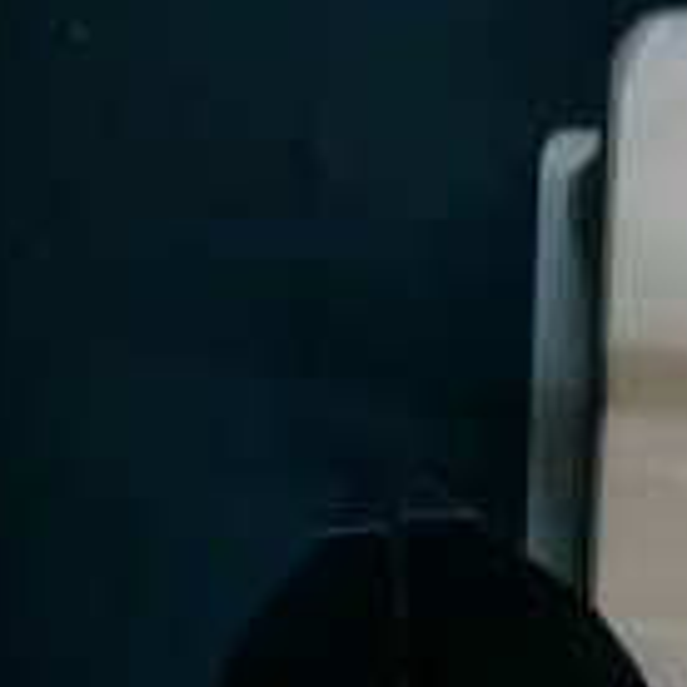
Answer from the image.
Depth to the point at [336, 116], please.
It's 23.3 centimetres away.
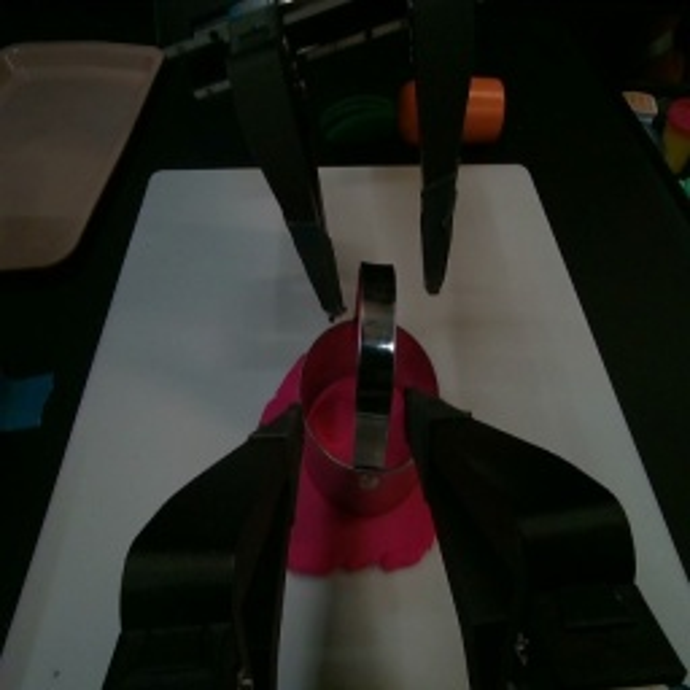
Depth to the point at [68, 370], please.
It's 22.0 centimetres away.
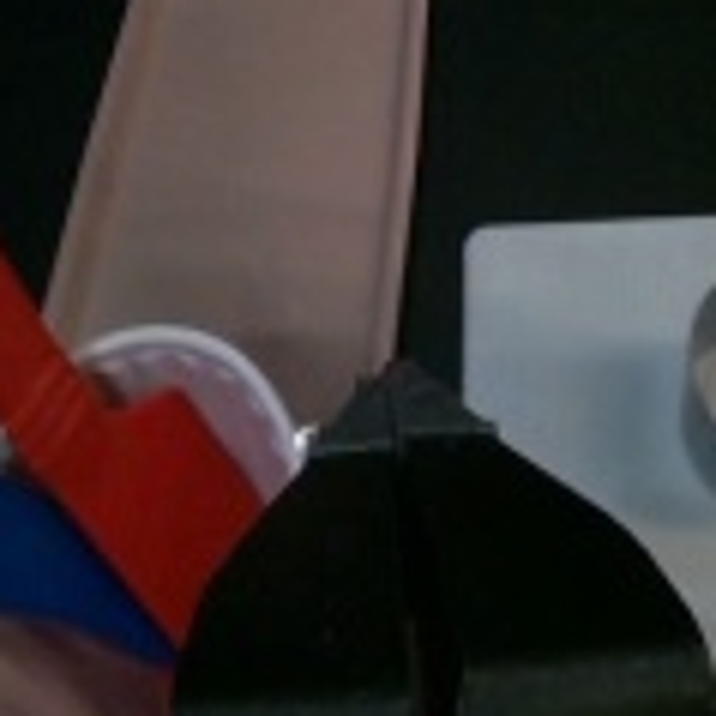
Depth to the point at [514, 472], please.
It's 10.6 centimetres away.
